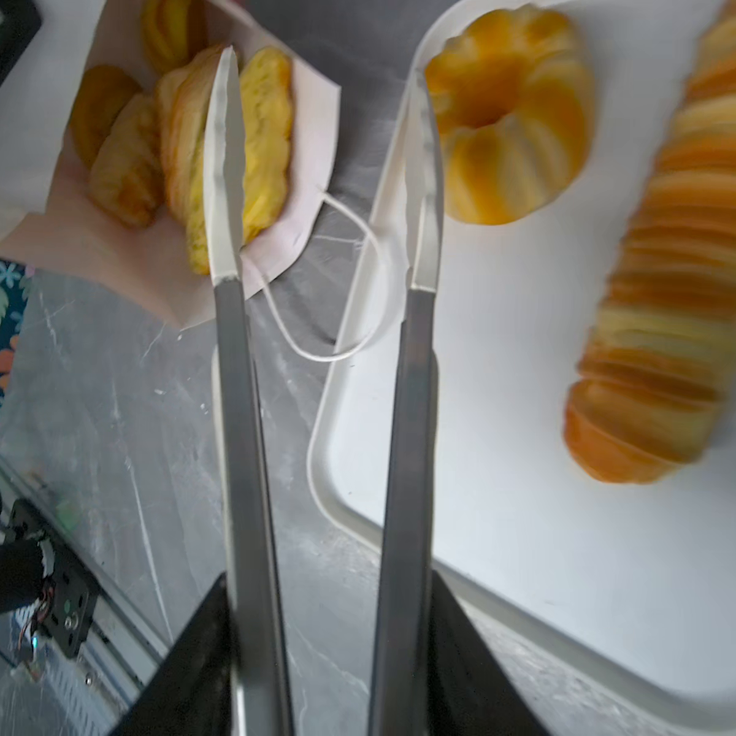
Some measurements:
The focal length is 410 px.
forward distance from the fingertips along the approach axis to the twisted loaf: 0.090 meters
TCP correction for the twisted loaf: 0.140 meters to the right, then 0.050 meters up
